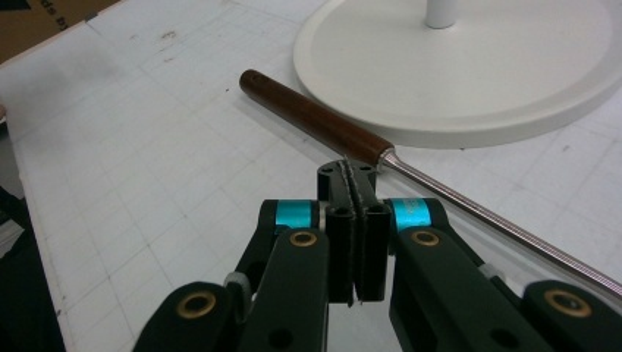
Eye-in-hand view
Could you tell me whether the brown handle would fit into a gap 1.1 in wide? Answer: Yes
